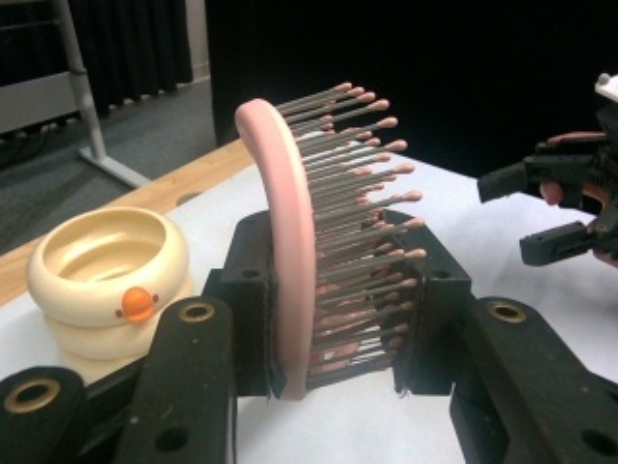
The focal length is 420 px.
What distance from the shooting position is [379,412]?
0.971ft

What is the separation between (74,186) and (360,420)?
1719 mm

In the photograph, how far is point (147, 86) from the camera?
2370 mm

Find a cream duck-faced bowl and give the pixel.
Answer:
(111, 277)

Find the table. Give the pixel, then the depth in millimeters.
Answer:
(477,223), 494 millimeters

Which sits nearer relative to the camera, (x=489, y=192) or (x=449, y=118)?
(x=489, y=192)

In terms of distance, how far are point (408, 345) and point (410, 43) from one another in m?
1.043

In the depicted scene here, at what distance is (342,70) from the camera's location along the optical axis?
114.8 cm

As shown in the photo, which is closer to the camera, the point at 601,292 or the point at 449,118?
the point at 601,292

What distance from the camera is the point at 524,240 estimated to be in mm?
294

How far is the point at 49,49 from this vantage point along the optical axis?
5.776 feet

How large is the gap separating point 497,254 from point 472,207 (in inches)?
3.47

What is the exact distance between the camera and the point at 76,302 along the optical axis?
23.8 cm

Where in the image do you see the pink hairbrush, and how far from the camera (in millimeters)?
[288, 240], 77 millimeters

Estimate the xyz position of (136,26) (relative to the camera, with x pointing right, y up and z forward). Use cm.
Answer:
(-91.2, 108.4, 215.6)

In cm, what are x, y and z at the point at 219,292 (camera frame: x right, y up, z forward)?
(-1.7, -1.1, 7.8)

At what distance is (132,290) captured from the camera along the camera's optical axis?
0.245m

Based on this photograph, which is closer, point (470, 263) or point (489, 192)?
point (489, 192)

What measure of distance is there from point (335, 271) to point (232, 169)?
21.33 inches

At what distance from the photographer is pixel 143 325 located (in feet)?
0.866
